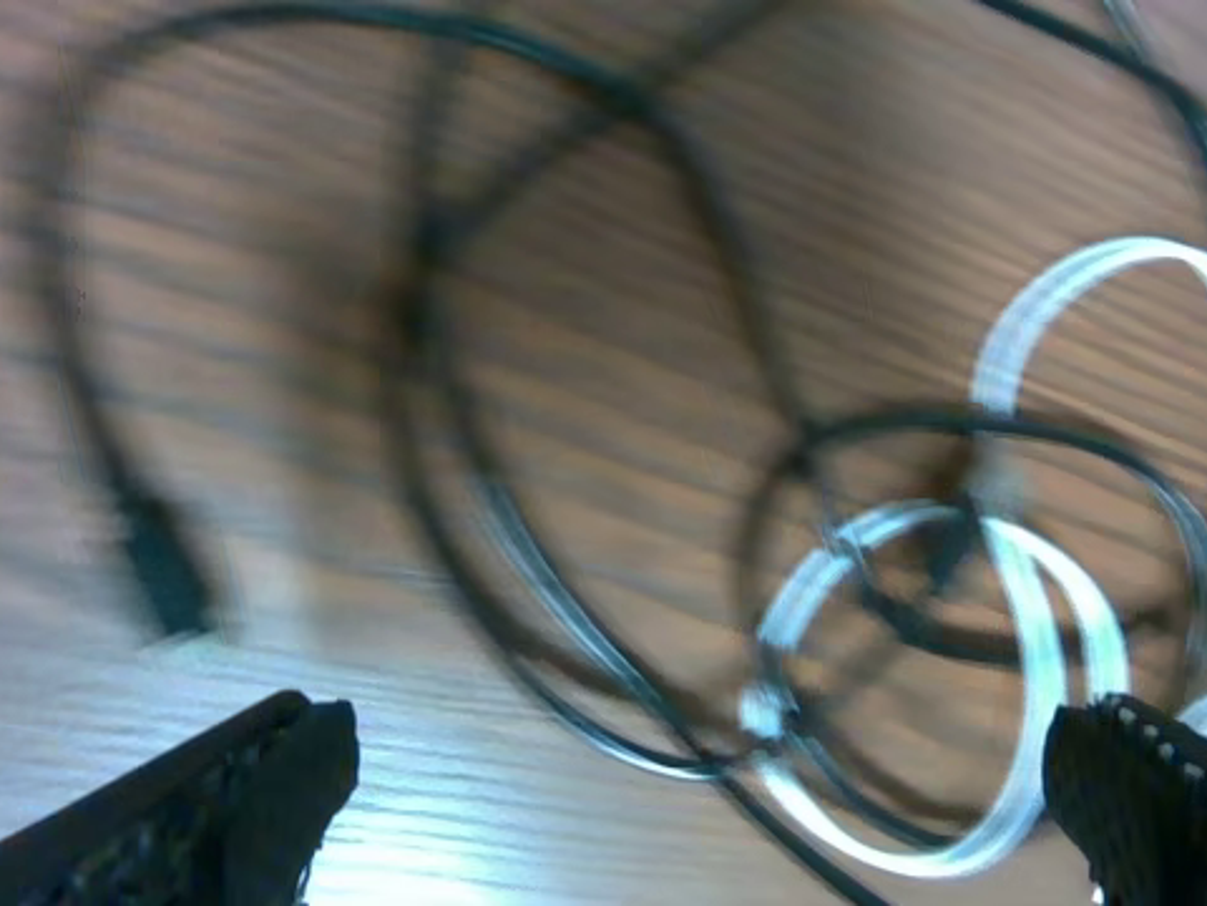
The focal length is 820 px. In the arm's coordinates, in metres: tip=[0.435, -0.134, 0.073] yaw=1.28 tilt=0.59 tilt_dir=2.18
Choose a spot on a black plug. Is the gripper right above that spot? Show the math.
Black plug: pixel (167, 570)
Going straight down, the gripper lands at: (555, 613)
Offset right in the picture ≈ -0.069 m
Offset up in the picture ≈ 0.012 m
Picture right, in the arm's axes = (cos(yaw), sin(yaw)) = (cos(1.28), sin(1.28)) = (0.287, 0.958)
Picture up, in the arm's axes = (-sin(yaw), cos(yaw)) = (-0.958, 0.287)
Move = offset right × picture right + offset up × picture up = -0.069 × (0.287, 0.958) + 0.012 × (-0.958, 0.287) = (-0.031, -0.063) m
Target = tip + move = (0.435, -0.134) + (-0.031, -0.063) = (0.404, -0.197) m
Length of the move = √((-0.031)² + (-0.063)²) = 0.070 m
Lined up (within 0.02 m)? 0.070 ≥ 0.02, so no
